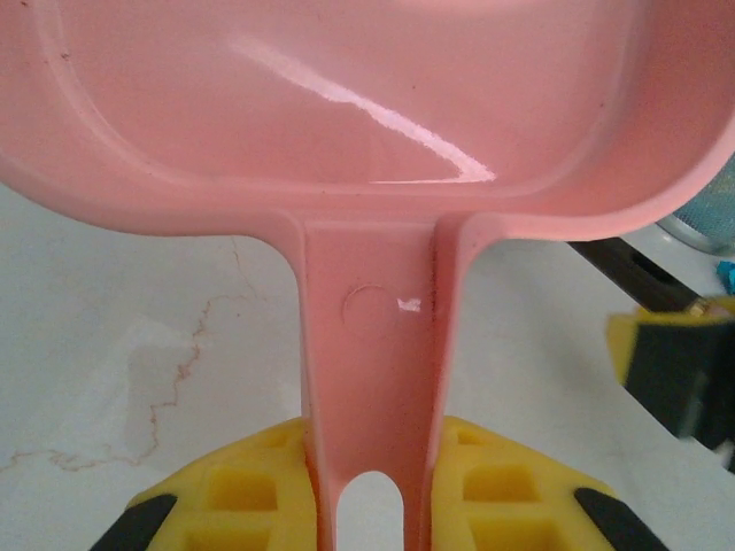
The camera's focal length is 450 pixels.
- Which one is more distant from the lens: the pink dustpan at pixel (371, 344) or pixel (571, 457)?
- pixel (571, 457)
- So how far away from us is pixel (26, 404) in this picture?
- about 19.3 centimeters
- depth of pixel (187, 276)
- about 24.4 centimeters
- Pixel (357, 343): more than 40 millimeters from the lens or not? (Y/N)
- Y
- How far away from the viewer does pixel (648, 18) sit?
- about 9.6 centimeters
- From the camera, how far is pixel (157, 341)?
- about 22.3 centimeters
